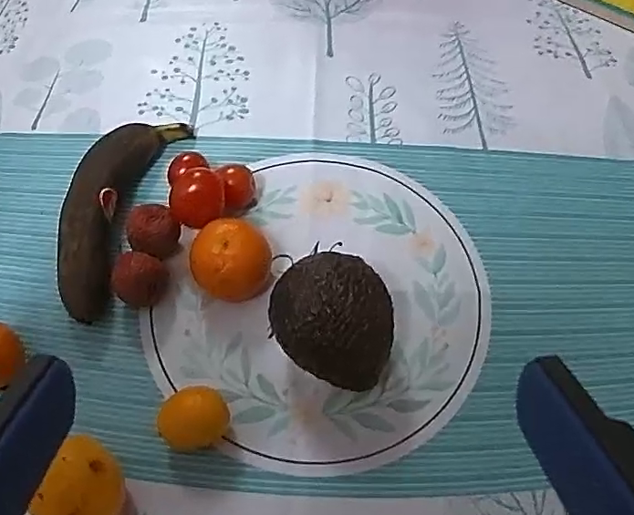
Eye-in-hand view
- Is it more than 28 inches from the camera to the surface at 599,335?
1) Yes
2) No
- 2
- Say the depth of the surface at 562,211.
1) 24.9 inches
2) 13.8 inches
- 2
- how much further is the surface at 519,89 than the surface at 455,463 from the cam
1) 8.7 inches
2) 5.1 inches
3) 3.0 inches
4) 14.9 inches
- 2
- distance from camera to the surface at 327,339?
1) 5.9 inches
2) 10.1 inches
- 2
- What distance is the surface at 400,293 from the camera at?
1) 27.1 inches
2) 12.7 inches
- 2
